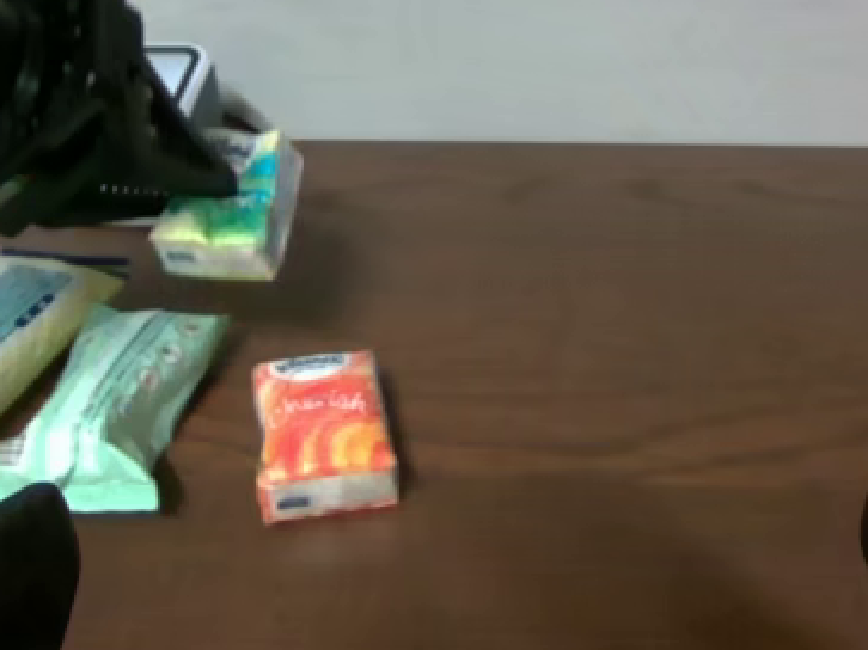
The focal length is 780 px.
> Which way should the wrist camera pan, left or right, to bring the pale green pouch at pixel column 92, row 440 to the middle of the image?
left
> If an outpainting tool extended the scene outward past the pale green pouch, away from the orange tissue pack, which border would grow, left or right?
left
